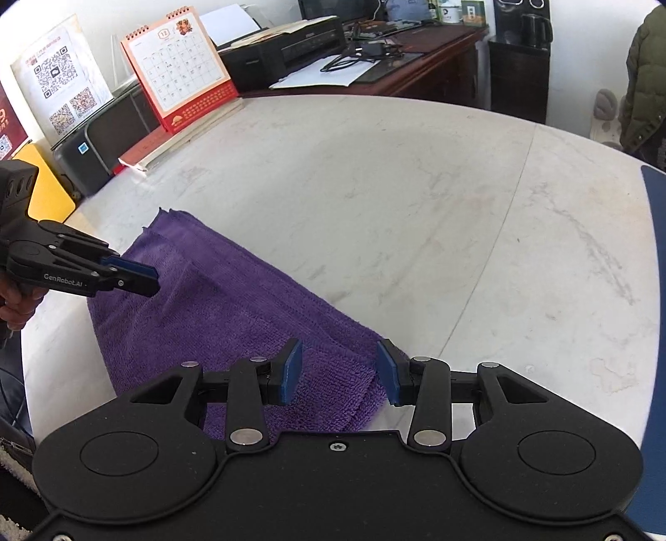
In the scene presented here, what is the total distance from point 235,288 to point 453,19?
1.738 meters

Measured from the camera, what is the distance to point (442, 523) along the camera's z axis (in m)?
0.034

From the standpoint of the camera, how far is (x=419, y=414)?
64 mm

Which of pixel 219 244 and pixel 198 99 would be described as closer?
pixel 219 244

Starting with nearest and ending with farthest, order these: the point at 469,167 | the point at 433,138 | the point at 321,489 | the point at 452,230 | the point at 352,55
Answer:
the point at 321,489, the point at 452,230, the point at 469,167, the point at 433,138, the point at 352,55

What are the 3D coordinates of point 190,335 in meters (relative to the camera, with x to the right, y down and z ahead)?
(-0.118, 0.052, 0.226)

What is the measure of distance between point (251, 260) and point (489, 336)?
19.8cm

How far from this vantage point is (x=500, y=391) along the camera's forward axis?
0.070 metres

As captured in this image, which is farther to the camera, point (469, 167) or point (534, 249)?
point (469, 167)

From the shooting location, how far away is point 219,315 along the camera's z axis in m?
0.232

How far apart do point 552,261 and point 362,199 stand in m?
0.179

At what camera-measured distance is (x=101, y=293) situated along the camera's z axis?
0.966 feet

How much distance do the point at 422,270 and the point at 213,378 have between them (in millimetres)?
173

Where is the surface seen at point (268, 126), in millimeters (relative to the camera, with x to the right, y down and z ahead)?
(-117, -244, 479)

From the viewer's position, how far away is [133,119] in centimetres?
56.4

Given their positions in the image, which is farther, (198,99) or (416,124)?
(198,99)

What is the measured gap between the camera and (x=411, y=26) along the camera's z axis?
104.7 centimetres

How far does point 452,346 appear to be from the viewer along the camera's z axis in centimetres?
18.1

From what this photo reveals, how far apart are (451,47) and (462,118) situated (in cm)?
76.5

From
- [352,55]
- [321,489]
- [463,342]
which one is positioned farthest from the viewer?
[352,55]

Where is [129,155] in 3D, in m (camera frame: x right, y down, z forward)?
(-0.467, -0.259, 0.550)

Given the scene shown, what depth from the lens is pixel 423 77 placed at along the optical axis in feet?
2.436

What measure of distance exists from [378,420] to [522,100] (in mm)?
1653
